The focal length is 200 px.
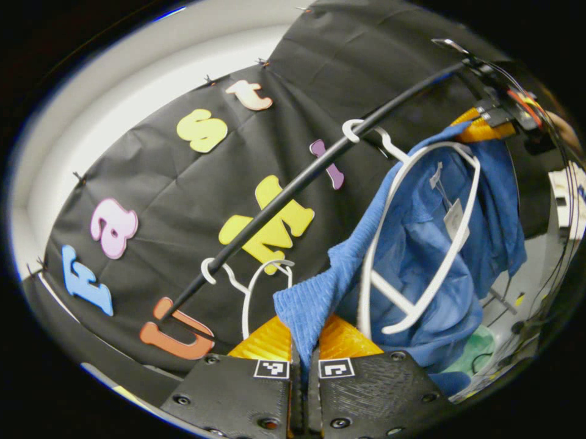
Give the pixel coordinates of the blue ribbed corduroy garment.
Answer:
[421,244]

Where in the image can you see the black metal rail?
(306, 179)

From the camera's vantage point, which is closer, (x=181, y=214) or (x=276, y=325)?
(x=276, y=325)

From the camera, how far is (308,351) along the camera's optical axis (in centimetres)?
8.2

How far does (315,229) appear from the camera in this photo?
764mm

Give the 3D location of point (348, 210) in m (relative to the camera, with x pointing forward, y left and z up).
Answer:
(0.850, -0.250, 0.049)

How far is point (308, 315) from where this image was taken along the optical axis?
0.107 m

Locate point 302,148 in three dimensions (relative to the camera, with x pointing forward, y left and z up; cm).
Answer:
(79.5, -3.8, 35.0)

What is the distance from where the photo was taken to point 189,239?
591 mm

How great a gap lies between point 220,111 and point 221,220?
0.538 m

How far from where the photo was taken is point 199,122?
2.088ft

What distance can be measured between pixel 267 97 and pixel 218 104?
0.757 ft

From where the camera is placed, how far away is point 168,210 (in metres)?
0.568

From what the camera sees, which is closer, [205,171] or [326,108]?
[205,171]

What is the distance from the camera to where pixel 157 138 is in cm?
56.1

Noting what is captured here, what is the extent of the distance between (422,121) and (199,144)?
117.6 centimetres

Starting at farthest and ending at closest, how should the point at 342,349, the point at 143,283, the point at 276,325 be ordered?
1. the point at 143,283
2. the point at 276,325
3. the point at 342,349

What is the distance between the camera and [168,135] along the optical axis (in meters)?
0.581

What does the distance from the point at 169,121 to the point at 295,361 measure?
90.2 centimetres
